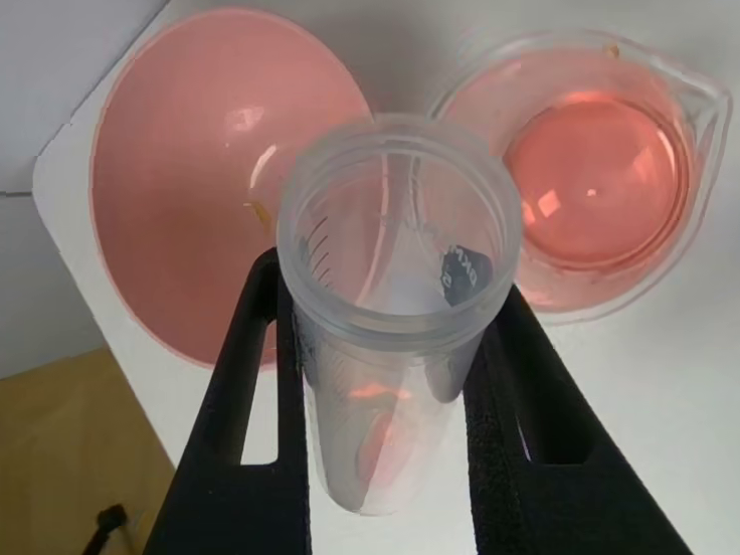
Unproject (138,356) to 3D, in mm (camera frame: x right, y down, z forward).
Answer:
(-147, 50, 400)

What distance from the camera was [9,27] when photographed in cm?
30.3

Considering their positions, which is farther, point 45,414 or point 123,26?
point 45,414

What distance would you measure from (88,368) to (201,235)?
1.282 m

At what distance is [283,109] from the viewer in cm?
31.6

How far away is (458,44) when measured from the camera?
29.7cm

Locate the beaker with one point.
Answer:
(709, 113)

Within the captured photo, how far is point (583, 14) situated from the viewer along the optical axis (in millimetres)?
276

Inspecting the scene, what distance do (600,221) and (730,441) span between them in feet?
0.339

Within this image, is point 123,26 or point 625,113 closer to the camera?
point 625,113

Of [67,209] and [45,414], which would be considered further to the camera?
[45,414]

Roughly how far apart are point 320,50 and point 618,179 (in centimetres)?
13.3

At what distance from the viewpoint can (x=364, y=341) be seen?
0.094 metres

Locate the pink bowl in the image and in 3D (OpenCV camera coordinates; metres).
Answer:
(188, 182), at (-0.094, -0.049, 0.329)

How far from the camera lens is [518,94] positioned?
0.289 m

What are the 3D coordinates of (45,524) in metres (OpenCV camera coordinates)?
(-0.834, 0.635, 1.592)

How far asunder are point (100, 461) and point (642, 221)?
149.7cm

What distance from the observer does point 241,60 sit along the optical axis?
29.2cm

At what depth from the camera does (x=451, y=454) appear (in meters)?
0.323
